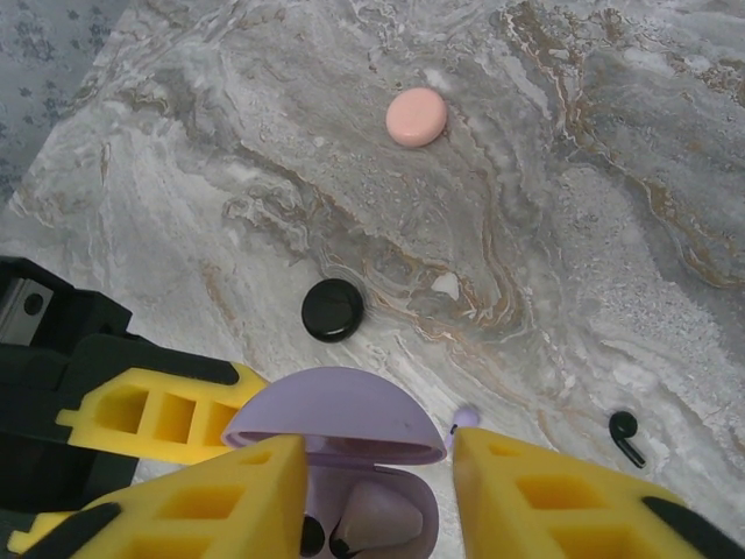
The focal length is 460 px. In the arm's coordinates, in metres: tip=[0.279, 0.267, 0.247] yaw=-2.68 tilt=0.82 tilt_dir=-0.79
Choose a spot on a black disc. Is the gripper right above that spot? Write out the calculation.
Black disc: at (333, 310)
Spot straight below the gripper: (379, 452)
Error right in the picture ~ -0.104 m
Error up in the picture ~ 0.093 m
Picture right, in the arm's axes = (cos(yaw), sin(yaw)) = (cos(-2.68), sin(-2.68)) = (-0.895, -0.445)
Picture up, in the arm's axes = (-sin(yaw), cos(yaw)) = (0.445, -0.895)
Move = error right * picture right + error up * picture up = -0.104 * (-0.895, -0.445) + 0.093 * (0.445, -0.895) = (0.134, -0.037) m
New position = tip + move = (0.279, 0.267) + (0.134, -0.037) = (0.413, 0.230) m
Distance to move = sqrt(0.134**2 + (-0.037)**2) = 0.139 m
Lined up (within 0.02 m)? 0.139 >= 0.02, so no
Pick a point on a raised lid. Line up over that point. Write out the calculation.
Raised lid: at (333, 414)
Spot straight below the gripper: (379, 452)
Error right in the picture ~ -0.006 m
Error up in the picture ~ 0.008 m
Picture right, in the arm's axes = (cos(yaw), sin(yaw)) = (cos(-2.68), sin(-2.68)) = (-0.895, -0.445)
Picture up, in the arm's axes = (-sin(yaw), cos(yaw)) = (0.445, -0.895)
Move = error right * picture right + error up * picture up = -0.006 * (-0.895, -0.445) + 0.008 * (0.445, -0.895) = (0.009, -0.004) m
New position = tip + move = (0.279, 0.267) + (0.009, -0.004) = (0.288, 0.263) m
Distance to move = sqrt(0.009**2 + (-0.004)**2) = 0.010 m
Already lined up (within 0.02 m)? 0.010 < 0.02, so yes
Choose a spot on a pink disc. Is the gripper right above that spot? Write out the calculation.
Pink disc: at (416, 118)
Spot straight below the gripper: (379, 452)
Error right in the picture ~ -0.032 m, ignoring height (the point only appears right of the landing spot because of the viewpoint)
Error up in the picture ~ 0.241 m
Picture right, in the arm's axes = (cos(yaw), sin(yaw)) = (cos(-2.68), sin(-2.68)) = (-0.895, -0.445)
Picture up, in the arm's axes = (-sin(yaw), cos(yaw)) = (0.445, -0.895)
Move = error right * picture right + error up * picture up = -0.032 * (-0.895, -0.445) + 0.241 * (0.445, -0.895) = (0.136, -0.201) m
New position = tip + move = (0.279, 0.267) + (0.136, -0.201) = (0.415, 0.066) m
Distance to move = sqrt(0.136**2 + (-0.201)**2) = 0.243 m
Lined up (within 0.02 m)? 0.243 >= 0.02, so no
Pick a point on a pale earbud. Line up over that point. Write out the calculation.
Pale earbud: at (380, 519)
Spot straight below the gripper: (379, 452)
Error right in the picture ~ -0.001 m
Error up in the picture ~ -0.013 m
Picture right, in the arm's axes = (cos(yaw), sin(yaw)) = (cos(-2.68), sin(-2.68)) = (-0.895, -0.445)
Picture up, in the arm's axes = (-sin(yaw), cos(yaw)) = (0.445, -0.895)
Move = error right * picture right + error up * picture up = -0.001 * (-0.895, -0.445) + (-0.013) * (0.445, -0.895) = (-0.005, 0.012) m
New position = tip + move = (0.279, 0.267) + (-0.005, 0.012) = (0.274, 0.279) m
Distance to move = sqrt((-0.005)**2 + 0.012**2) = 0.013 m
Already lined up (within 0.02 m)? 0.013 < 0.02, so yes
